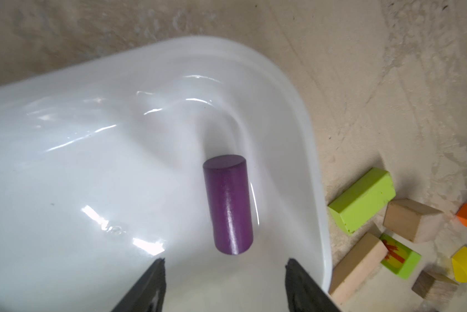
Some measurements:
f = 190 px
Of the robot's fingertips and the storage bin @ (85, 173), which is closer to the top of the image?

The storage bin @ (85, 173) is nearer the top of the image than the robot's fingertips.

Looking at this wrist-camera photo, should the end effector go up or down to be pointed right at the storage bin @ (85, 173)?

Per the wrist feed, pointing the jaws at the storage bin @ (85, 173) needs a move up.

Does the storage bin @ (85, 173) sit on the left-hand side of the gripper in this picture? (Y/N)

Y

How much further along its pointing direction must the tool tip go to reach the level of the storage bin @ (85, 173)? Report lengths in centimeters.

The forward distance from the fingertips along the tool axis to the storage bin @ (85, 173) is 4.1 cm.

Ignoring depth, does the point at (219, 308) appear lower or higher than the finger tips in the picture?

The point at (219, 308) is lower in the picture.

